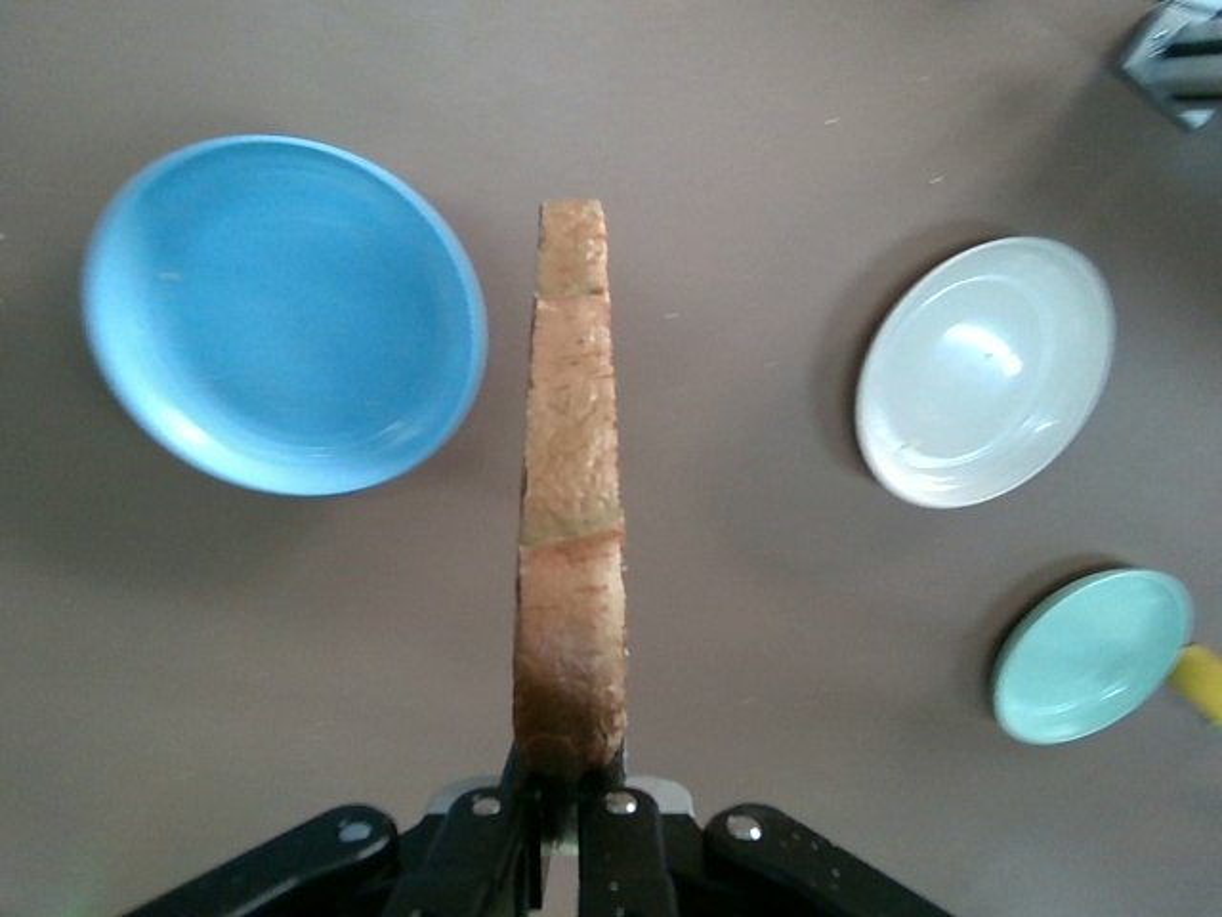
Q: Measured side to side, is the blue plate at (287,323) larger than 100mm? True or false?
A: True
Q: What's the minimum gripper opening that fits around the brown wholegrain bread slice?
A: 17mm
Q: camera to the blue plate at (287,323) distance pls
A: 417mm
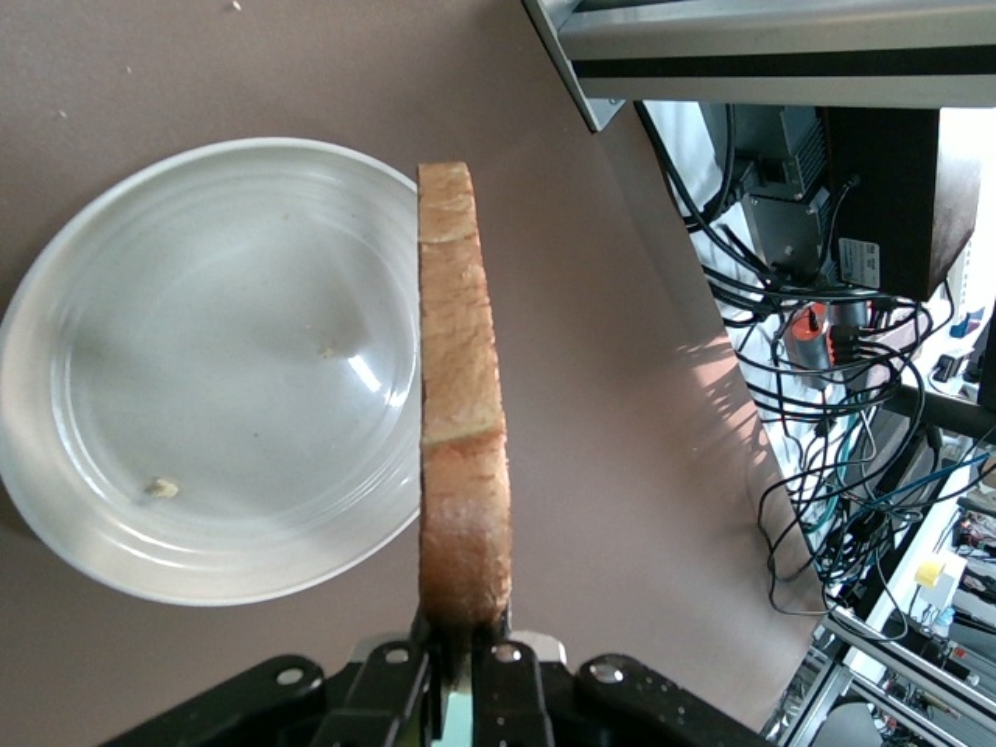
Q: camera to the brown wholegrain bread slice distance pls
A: 122mm
